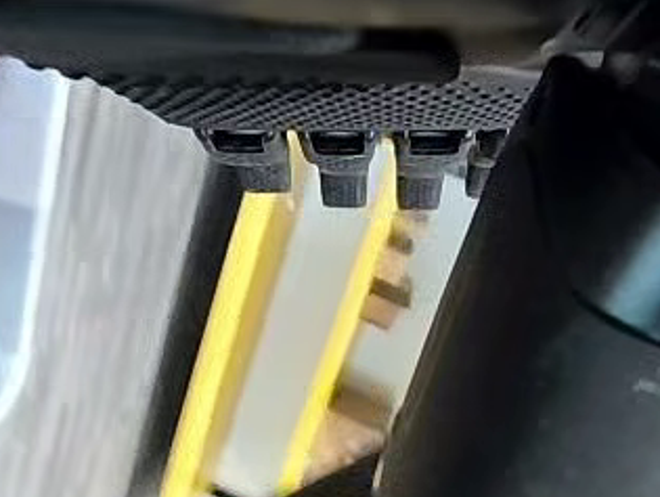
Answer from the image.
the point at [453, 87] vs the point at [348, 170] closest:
The point at [453, 87].
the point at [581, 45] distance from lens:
5.6 cm.
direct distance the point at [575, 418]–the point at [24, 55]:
6.5 cm.
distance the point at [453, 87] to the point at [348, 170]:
5.1 cm.
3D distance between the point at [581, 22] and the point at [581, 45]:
0.4 cm.
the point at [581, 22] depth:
5.2 cm.
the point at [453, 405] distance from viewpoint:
6.9 cm.
